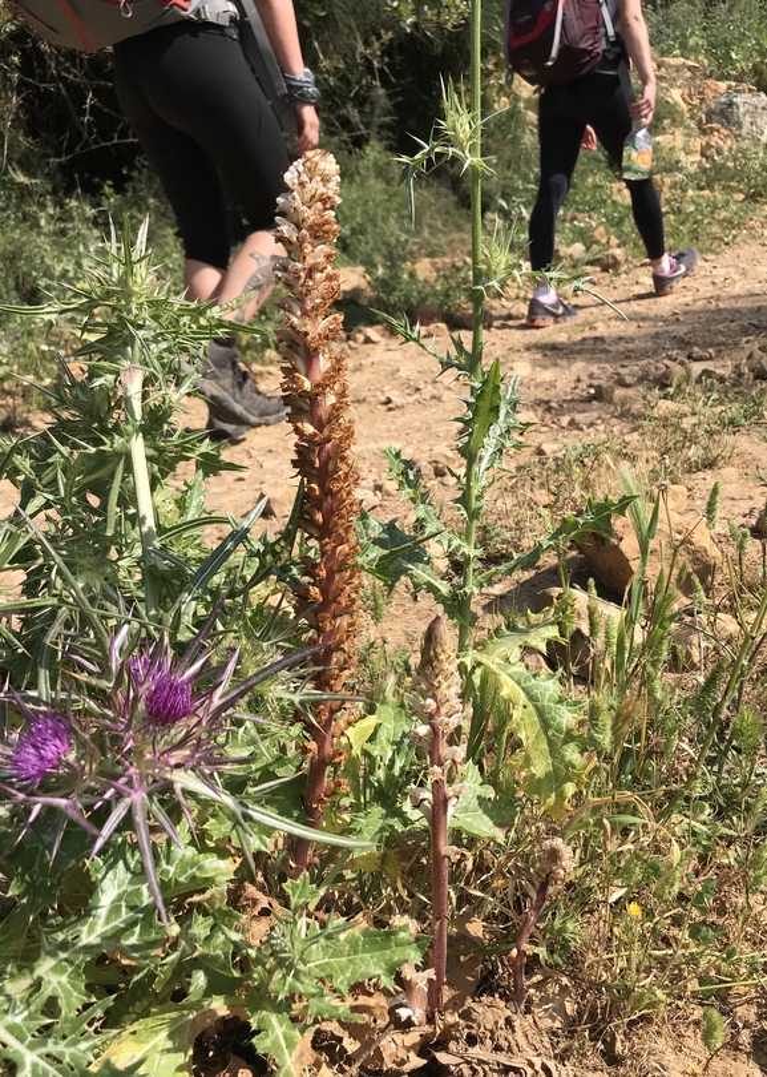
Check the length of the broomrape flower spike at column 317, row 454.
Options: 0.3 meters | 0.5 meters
0.5 meters
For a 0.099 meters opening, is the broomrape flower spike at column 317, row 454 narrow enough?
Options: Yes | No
Yes
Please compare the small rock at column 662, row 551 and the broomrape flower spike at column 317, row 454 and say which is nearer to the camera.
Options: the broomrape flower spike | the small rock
the broomrape flower spike
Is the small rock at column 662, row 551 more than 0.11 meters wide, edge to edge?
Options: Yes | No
Yes
